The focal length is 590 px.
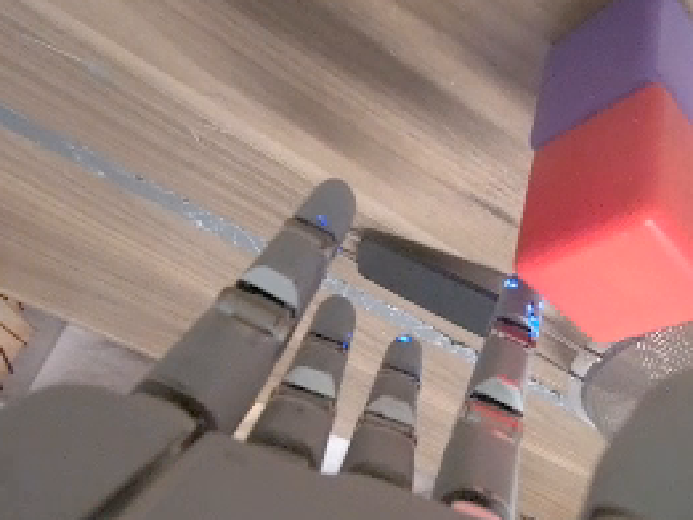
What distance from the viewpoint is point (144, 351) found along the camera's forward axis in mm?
544

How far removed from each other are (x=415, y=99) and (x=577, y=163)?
0.319 ft

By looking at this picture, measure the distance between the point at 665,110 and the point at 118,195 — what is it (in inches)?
11.55

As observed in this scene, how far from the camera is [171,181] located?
1.069 ft

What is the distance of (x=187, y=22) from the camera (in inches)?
9.49

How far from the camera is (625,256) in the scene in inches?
4.96

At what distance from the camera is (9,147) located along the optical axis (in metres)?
0.349

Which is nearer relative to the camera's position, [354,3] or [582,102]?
[582,102]

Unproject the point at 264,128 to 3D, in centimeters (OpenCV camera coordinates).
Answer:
(-3.2, -5.0, 27.0)

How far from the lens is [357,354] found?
1.378ft

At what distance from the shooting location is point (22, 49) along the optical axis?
0.284m

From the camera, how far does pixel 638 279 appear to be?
5.11 inches

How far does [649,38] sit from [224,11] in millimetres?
147

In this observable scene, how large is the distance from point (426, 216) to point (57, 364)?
38.1cm

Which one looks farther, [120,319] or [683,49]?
[120,319]

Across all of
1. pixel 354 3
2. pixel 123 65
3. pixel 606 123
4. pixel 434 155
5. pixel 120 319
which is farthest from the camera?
pixel 120 319

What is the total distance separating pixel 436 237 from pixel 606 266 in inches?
6.20

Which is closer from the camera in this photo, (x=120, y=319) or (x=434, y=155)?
(x=434, y=155)

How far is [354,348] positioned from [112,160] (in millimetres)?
178

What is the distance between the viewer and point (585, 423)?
39.4 centimetres

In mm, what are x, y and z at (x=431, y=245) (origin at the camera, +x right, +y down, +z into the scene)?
(44, -6, 293)

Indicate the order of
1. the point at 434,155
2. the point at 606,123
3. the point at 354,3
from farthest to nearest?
the point at 434,155 > the point at 354,3 > the point at 606,123

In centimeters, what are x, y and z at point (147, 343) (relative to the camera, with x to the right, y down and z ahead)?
(-15.8, 6.7, 52.6)
